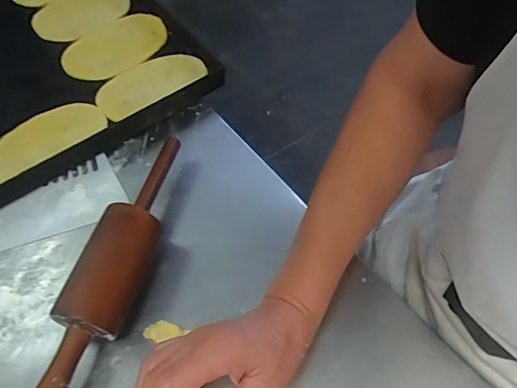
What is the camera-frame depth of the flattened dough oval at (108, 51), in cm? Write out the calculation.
Opposite edges: (64, 72), (164, 23)
Actual span across the view ≈ 14.9 cm
Span in pixels = √((164 − 64)² + (72 − 23)²) = 111 px
Focal length ≈ 410 px
Distance from the camera = focal length × actual span ÷ span in pixels = 410 × 14.9 ÷ 111 = 55.0 cm
